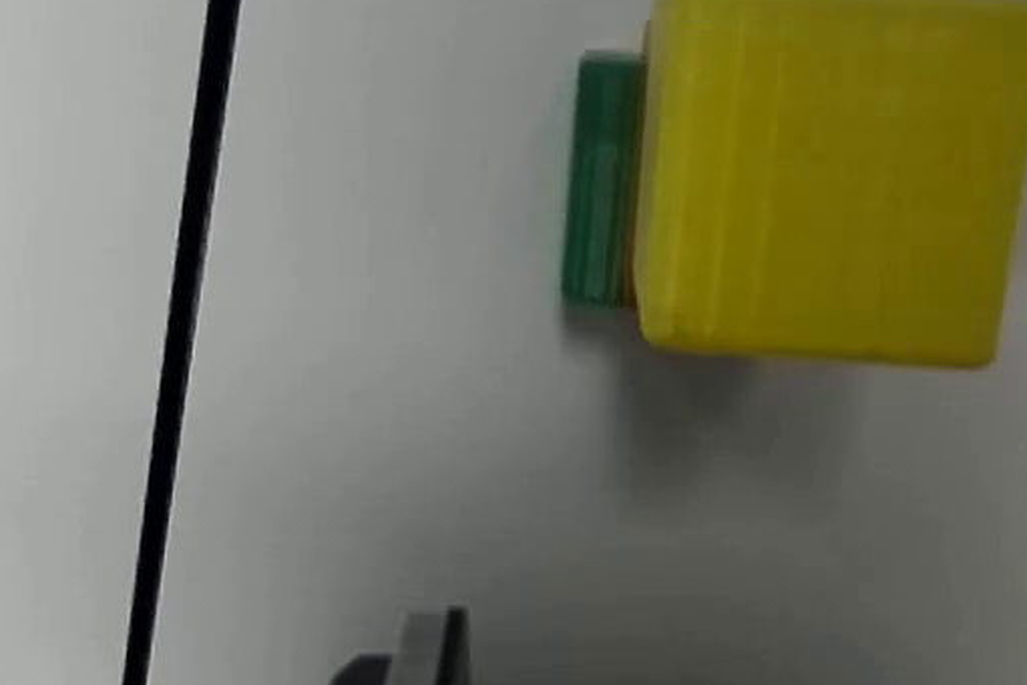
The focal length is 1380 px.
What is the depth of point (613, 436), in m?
0.35
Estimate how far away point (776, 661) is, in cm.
37.4
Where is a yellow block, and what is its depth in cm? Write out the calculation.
Pixel: (841, 173)
Edges: (642, 161), (1023, 184)
Size in the image = √((1023 − 642)² + (184 − 161)²) = 382 px
True size ≈ 5.0 cm
Depth = focal length × true size / size in the image = 1380 × 5.0 / 382 = 18.1 cm
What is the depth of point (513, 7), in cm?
31.9
